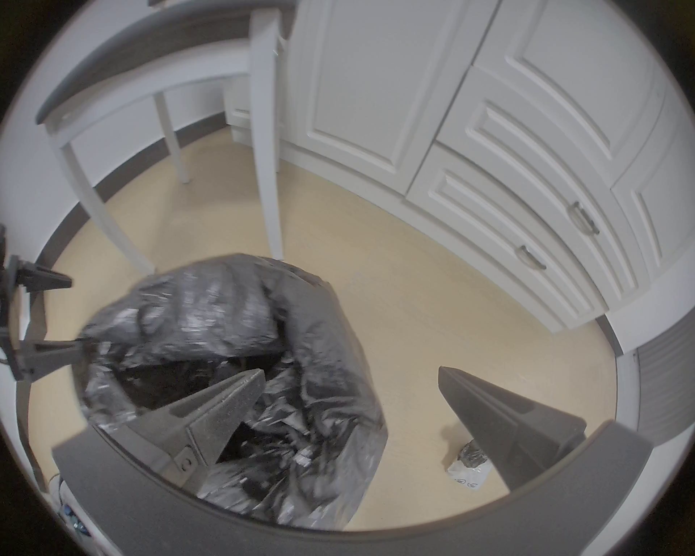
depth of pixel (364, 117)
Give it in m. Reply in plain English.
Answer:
Pixel (364, 117) appears at a camera distance of 0.382 metres.
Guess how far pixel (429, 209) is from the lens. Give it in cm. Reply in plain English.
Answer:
Pixel (429, 209) has a depth from the camera of 48.7 centimetres.
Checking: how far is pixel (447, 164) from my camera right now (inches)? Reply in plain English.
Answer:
From the viewpoint of this photo, pixel (447, 164) is 14.7 inches away.
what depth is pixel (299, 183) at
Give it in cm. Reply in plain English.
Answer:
From where the picture was taken, pixel (299, 183) is about 56.6 centimetres away.
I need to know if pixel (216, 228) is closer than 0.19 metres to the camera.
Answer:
no
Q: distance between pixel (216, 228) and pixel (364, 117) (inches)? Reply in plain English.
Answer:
In the real scene, pixel (216, 228) and pixel (364, 117) are separated by 18.7 inches, point to point.
